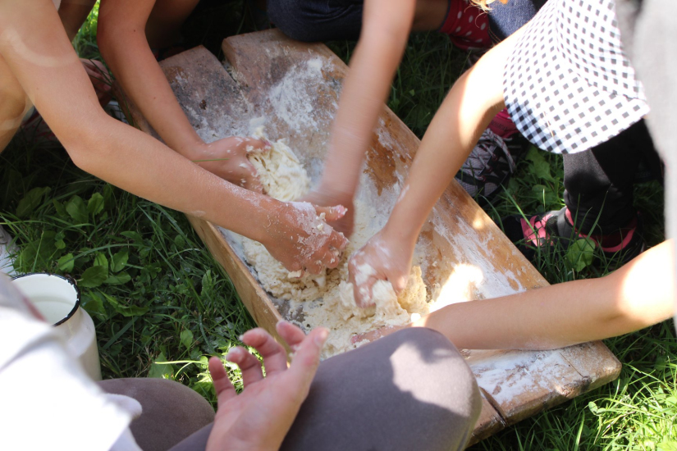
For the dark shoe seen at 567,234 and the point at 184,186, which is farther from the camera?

the dark shoe seen at 567,234

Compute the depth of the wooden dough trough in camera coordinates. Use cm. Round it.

98 cm

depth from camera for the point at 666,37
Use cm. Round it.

52 cm

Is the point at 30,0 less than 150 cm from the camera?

yes

